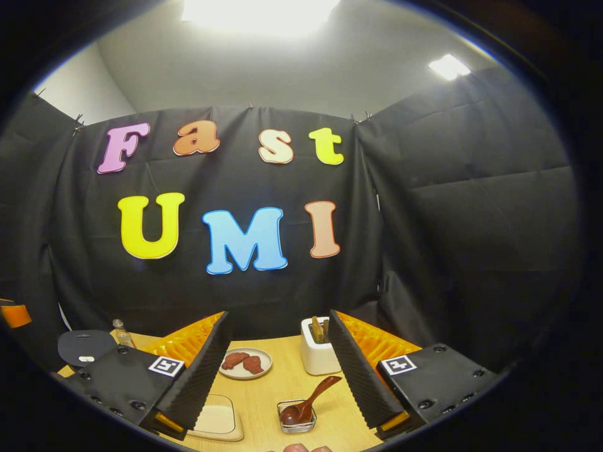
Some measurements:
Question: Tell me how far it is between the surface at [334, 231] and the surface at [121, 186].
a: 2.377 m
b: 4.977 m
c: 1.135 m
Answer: c

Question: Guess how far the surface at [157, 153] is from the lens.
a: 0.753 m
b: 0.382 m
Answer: a

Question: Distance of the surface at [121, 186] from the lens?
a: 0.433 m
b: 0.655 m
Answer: b

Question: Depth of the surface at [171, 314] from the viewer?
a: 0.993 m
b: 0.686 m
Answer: b

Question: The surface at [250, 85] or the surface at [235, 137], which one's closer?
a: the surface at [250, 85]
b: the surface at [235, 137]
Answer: b

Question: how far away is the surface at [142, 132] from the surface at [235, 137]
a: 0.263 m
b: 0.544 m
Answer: b

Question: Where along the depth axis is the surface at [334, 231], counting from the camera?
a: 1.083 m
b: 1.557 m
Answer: a

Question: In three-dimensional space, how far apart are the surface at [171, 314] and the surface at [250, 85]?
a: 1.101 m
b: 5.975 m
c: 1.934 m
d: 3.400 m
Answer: c

